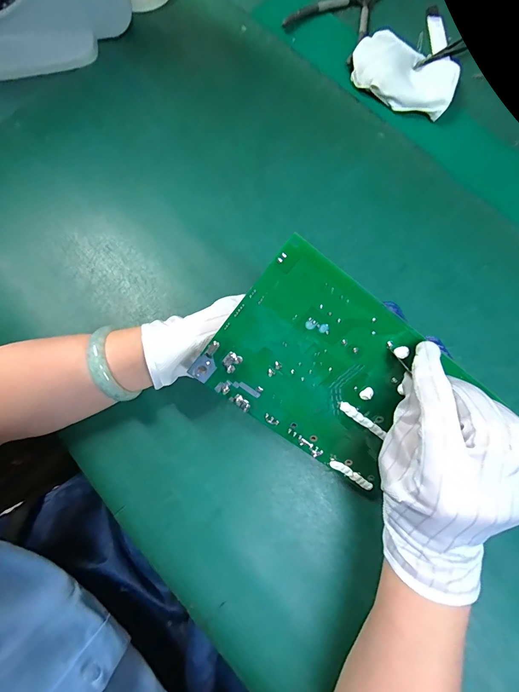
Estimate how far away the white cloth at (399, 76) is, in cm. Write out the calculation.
Endpoints: (352, 52), (452, 99)
True span ~ 13.7 cm
Span in pixels = sqrt((452 - 352)**2 + (99 - 52)**2) = 110 px
Focal length ~ 340 px
Distance from the camera = focal length * true span / span in pixels = 340 * 13.7 / 110 = 42.3 cm
